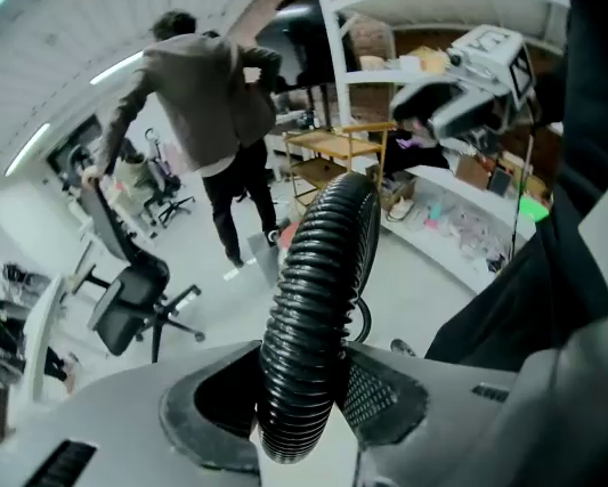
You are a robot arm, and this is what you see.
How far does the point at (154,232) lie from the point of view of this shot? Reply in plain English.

I'd estimate 6.3 feet.

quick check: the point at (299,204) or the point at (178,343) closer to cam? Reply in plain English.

That would be the point at (178,343).

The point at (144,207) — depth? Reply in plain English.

5.6 feet or so.

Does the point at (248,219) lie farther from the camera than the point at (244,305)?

yes

